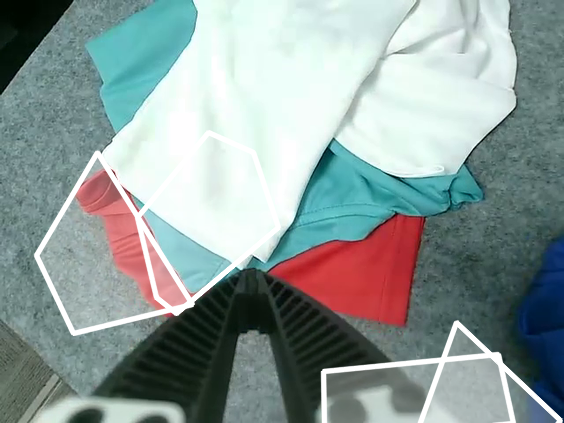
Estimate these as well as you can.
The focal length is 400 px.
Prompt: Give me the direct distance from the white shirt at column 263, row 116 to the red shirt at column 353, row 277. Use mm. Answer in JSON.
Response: {"result_mm": 129}

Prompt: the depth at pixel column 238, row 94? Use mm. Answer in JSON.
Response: {"result_mm": 280}

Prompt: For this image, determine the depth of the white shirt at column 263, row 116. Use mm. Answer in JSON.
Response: {"result_mm": 277}

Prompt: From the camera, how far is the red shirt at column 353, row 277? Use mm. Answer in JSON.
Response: {"result_mm": 280}

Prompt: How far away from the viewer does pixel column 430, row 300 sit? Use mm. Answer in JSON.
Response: {"result_mm": 271}

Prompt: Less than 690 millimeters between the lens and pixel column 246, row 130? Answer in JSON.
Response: {"result": true}

